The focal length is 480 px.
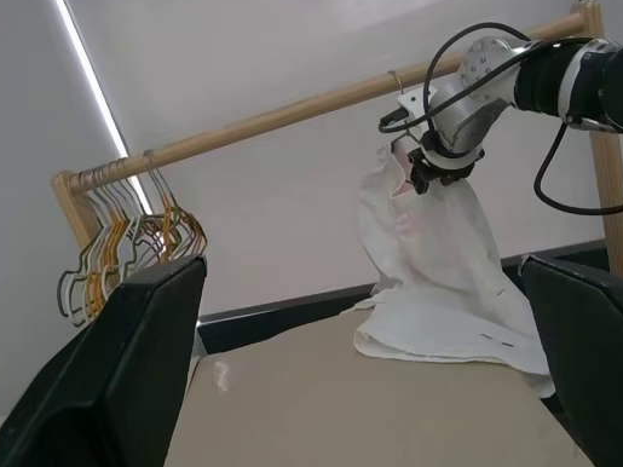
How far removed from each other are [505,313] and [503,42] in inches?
11.86

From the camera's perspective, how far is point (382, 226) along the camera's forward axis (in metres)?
0.72

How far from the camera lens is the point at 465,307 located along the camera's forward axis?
624mm

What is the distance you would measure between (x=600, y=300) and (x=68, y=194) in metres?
0.76

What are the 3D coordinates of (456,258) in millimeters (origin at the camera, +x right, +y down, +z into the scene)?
(194, 33, 636)

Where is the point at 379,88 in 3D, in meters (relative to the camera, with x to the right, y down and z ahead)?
(0.088, -0.187, 0.623)

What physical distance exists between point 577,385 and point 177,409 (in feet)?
0.24

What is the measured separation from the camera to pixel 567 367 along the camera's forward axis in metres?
0.09

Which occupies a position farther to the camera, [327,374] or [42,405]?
[327,374]

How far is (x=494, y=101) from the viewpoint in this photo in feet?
1.42

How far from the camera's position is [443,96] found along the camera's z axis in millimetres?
474

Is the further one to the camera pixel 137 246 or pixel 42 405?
pixel 137 246

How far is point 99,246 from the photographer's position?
0.71 m

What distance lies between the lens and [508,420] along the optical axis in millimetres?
415

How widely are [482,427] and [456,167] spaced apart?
0.894 ft

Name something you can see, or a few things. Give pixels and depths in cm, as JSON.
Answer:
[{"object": "wooden rail", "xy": [330, 104], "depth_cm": 68.1}]

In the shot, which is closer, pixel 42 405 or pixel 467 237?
pixel 42 405

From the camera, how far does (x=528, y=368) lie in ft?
1.56
